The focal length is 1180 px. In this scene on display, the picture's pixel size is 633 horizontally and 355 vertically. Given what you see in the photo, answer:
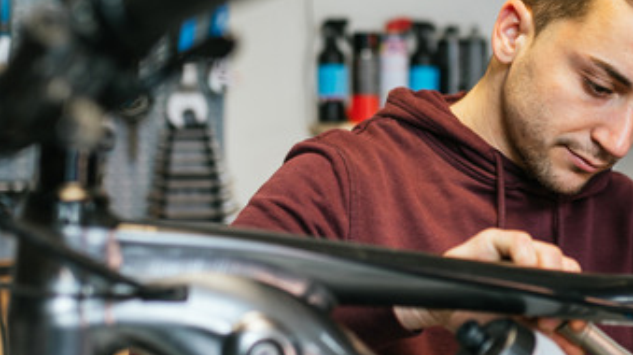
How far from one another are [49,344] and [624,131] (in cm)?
77

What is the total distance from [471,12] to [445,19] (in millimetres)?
86

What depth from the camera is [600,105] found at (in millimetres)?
1240

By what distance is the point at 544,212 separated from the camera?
4.58 ft

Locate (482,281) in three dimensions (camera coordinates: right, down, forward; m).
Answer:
(0.11, 0.07, 0.75)

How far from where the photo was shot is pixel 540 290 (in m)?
0.76

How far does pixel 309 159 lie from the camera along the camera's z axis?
1294 mm

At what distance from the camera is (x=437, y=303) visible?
2.44 ft

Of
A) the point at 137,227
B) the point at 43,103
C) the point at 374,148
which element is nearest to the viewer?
the point at 43,103

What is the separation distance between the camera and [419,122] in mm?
1414

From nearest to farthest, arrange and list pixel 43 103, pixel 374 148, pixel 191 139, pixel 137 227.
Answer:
pixel 43 103, pixel 137 227, pixel 374 148, pixel 191 139

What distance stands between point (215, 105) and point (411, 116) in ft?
5.49

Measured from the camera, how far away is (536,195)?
1387mm

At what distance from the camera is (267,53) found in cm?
313

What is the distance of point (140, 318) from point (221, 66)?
2.41 metres

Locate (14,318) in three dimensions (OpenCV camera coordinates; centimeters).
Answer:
(-16, 8, 65)

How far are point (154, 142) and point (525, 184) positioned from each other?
5.58 ft

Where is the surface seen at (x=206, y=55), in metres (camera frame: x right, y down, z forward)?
(-0.05, -0.06, 0.58)

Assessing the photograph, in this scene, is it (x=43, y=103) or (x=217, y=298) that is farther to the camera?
(x=217, y=298)

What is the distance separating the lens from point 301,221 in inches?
47.4

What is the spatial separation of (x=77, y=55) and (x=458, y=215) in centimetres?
87

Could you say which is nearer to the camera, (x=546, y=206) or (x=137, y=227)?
(x=137, y=227)

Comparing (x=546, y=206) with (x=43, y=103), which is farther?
(x=546, y=206)
